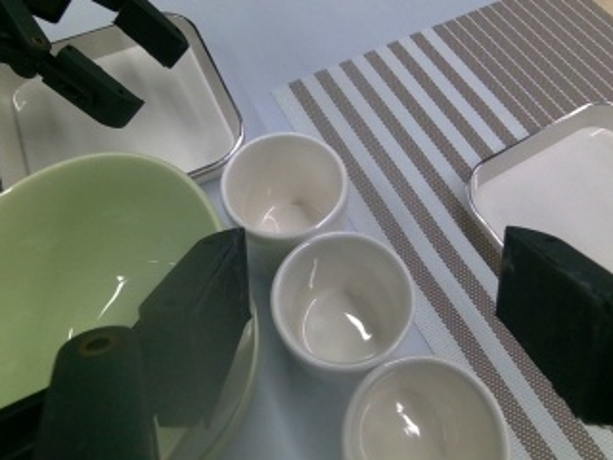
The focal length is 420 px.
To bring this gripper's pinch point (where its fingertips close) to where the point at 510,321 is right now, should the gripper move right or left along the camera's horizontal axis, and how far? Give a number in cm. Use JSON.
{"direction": "right", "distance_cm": 2.9}

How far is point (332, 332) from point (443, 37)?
26.2 cm

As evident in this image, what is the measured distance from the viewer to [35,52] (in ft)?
0.638

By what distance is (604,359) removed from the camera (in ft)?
0.216

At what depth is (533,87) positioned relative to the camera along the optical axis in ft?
1.018

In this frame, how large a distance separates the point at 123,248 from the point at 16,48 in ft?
0.330

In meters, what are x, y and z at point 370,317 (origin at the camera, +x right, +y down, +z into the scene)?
(0.036, 0.049, 0.232)

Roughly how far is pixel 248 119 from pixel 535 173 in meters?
0.208

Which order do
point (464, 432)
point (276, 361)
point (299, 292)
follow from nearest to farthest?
point (464, 432)
point (299, 292)
point (276, 361)

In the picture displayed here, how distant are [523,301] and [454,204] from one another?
193mm

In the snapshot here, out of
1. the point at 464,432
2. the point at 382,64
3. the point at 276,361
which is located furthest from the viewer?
the point at 382,64

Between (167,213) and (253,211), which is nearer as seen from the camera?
(167,213)

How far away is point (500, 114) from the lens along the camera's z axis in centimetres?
30.0

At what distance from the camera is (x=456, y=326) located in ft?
0.772

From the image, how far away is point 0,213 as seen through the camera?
0.530 feet

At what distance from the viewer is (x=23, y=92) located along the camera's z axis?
1.084 feet

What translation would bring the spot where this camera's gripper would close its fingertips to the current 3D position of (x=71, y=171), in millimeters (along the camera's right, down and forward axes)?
(-106, -28, 53)

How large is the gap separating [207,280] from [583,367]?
0.069 metres

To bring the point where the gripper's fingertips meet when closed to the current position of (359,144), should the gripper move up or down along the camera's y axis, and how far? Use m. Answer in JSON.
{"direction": "up", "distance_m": 0.067}

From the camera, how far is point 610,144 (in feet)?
0.923

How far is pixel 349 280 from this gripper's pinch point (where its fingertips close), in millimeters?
118

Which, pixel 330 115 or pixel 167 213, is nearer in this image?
pixel 167 213

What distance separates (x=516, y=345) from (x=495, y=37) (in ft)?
0.838

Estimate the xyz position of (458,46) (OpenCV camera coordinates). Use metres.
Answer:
(0.126, -0.151, 0.333)

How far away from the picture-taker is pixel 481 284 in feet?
0.804

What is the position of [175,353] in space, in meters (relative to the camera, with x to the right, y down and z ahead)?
(-0.021, 0.020, 0.070)
